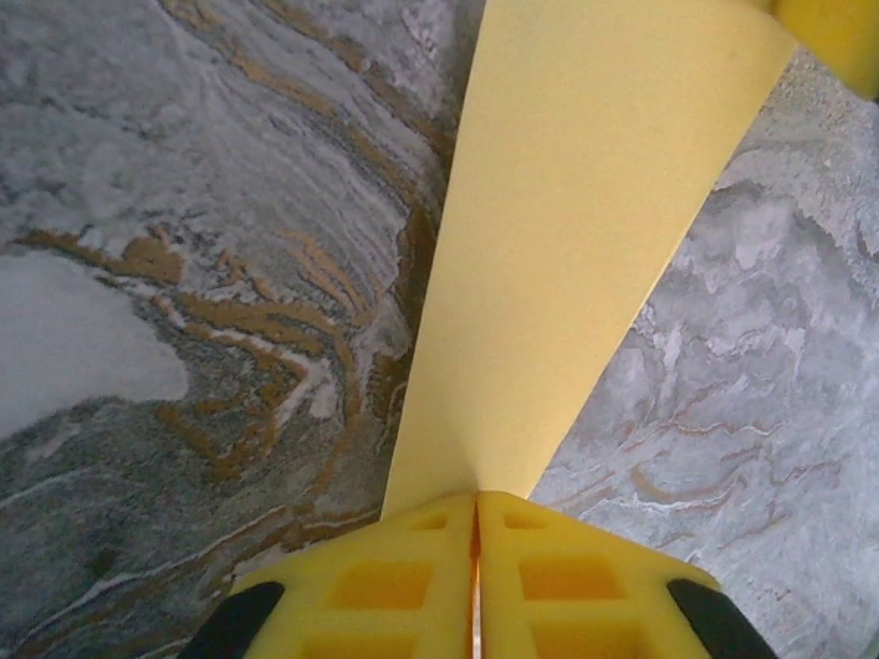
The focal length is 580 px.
Prompt: How far away along the pointing direction is the paper plane at [574, 218] from the gripper fingertips, in centimeters? Format: JSON
Response: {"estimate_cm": 1.7}

Prompt: Lateral offset direction of the paper plane at [574, 218] relative to the TCP: left or right? Format: JSON
Response: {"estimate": "right"}

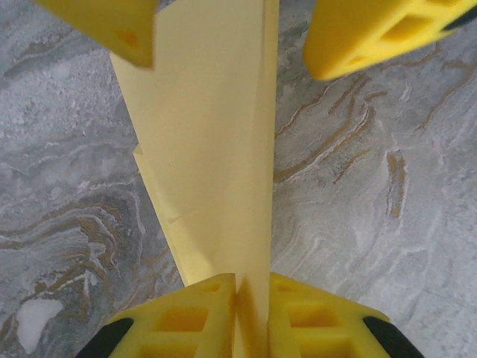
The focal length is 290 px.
Prompt: How far away along the pointing direction is the paper plane at [217, 149] from the gripper fingertips, in centimeters? Format: JSON
Response: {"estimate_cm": 4.2}

Prompt: Lateral offset direction of the paper plane at [217, 149] relative to the TCP: left or right? Format: JSON
Response: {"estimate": "left"}

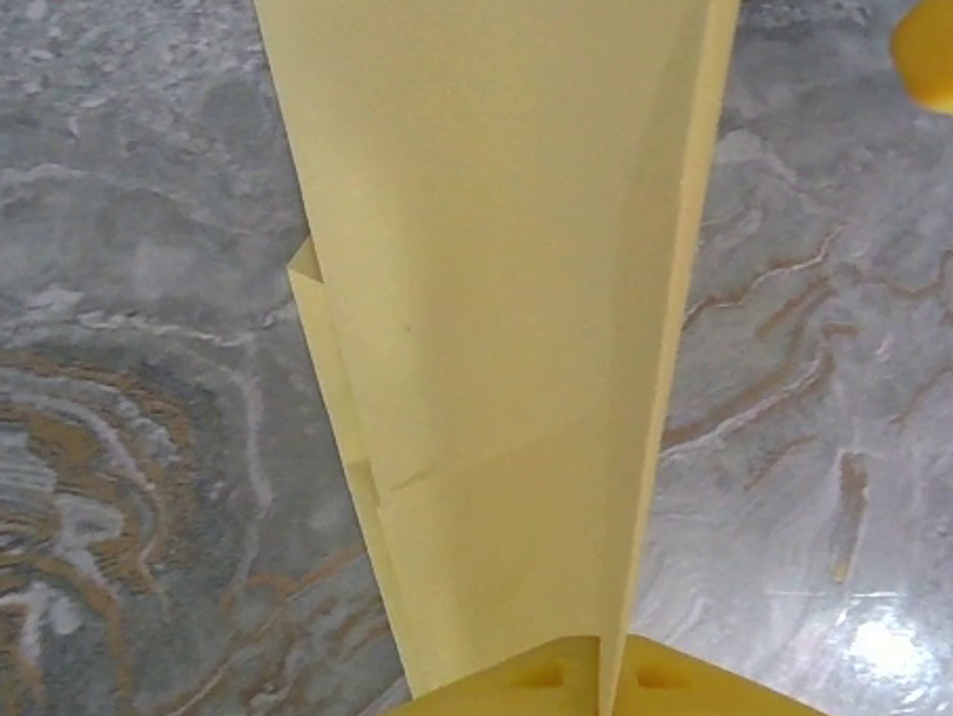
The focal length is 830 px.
Prompt: How far away along the pointing direction is the folded paper at [511, 248] from the gripper fingertips, in centimeters? Format: JSON
Response: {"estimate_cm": 6.8}

Prompt: Lateral offset direction of the folded paper at [511, 248] relative to the TCP: left or right? Format: JSON
Response: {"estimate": "left"}

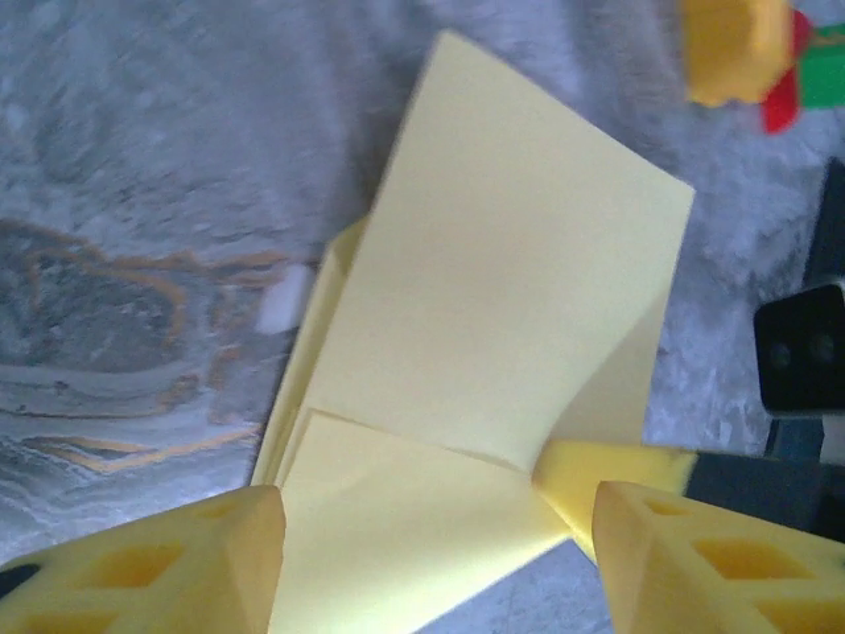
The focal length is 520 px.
Prompt: How far away along the pointing direction is the paper plane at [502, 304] from the gripper fingertips, in centimeters? Format: JSON
Response: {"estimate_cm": 6.5}

Prompt: Lateral offset direction of the paper plane relative to the TCP: left or right? Format: JSON
Response: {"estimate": "right"}

